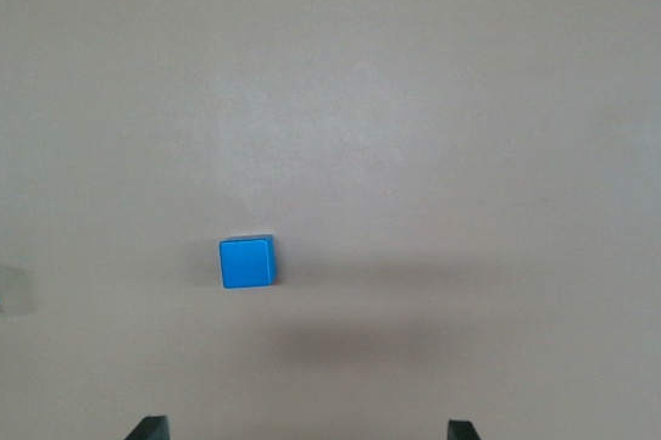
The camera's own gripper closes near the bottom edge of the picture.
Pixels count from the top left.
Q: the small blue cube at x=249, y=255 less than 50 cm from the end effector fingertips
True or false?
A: True.
